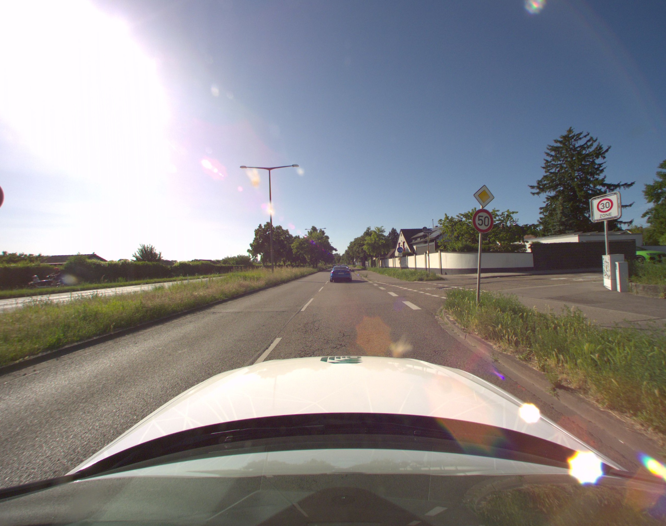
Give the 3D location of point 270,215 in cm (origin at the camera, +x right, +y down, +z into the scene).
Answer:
(-725, -489, 2681)

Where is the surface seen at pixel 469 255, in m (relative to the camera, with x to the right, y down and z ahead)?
(10.14, -0.49, 19.23)

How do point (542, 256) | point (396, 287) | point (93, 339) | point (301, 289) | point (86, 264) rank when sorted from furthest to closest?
point (86, 264), point (542, 256), point (301, 289), point (396, 287), point (93, 339)

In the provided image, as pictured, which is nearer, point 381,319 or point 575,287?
point 381,319

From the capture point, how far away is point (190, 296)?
30.1 ft

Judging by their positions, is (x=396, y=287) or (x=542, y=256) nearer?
(x=396, y=287)

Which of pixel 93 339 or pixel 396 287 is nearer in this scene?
pixel 93 339

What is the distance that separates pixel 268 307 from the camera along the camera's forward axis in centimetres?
880

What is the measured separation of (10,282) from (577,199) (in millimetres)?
69317

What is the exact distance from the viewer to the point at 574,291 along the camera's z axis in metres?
8.49

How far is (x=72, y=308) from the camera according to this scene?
618cm

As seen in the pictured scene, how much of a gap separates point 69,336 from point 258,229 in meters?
70.4

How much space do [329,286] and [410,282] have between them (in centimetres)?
556

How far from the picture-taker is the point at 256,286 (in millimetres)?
15493

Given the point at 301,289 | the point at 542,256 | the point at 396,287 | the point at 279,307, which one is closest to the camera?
the point at 279,307

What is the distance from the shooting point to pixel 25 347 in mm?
4225

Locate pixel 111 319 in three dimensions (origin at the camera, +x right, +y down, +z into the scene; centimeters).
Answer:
(-538, 136, 594)

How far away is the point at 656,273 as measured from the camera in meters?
7.30

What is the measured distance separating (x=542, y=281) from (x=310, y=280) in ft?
58.2

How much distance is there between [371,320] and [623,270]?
8.43 meters

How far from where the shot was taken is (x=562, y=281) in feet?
37.4

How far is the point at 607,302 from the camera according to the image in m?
6.51

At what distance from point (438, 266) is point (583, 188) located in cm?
3768
